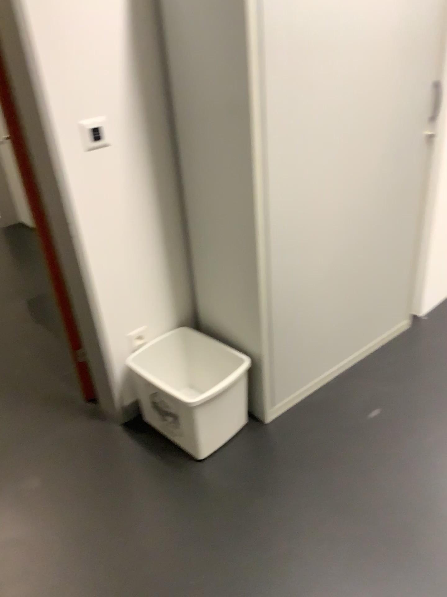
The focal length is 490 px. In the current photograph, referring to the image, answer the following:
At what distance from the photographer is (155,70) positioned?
65.4 inches

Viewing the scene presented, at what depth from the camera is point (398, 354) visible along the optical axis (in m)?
2.32

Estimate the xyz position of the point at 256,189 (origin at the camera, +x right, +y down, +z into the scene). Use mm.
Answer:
(105, -321, 1534)

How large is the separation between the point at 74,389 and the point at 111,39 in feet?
4.80

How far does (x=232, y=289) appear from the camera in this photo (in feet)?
5.77

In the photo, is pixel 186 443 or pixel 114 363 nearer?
pixel 186 443

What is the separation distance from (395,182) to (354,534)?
1.38m

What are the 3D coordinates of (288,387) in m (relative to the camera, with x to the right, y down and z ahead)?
(0.28, 0.40, 2.06)

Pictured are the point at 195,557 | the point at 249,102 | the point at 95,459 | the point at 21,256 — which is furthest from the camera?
the point at 21,256

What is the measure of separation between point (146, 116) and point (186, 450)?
47.8 inches

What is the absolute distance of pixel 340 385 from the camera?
7.10 ft

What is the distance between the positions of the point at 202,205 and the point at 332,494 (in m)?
1.08

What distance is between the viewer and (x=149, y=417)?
191 cm

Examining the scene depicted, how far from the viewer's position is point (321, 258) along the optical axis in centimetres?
191

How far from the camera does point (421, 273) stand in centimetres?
244

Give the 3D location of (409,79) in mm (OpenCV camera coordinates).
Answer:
(726, -824, 1906)

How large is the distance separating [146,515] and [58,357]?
43.9 inches

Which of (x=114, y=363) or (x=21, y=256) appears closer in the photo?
(x=114, y=363)

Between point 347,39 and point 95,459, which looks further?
point 95,459

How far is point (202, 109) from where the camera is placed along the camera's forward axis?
1519 mm

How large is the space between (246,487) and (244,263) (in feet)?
2.57

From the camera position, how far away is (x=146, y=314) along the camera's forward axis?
79.1 inches

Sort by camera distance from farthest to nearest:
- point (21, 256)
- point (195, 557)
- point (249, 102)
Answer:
point (21, 256)
point (195, 557)
point (249, 102)
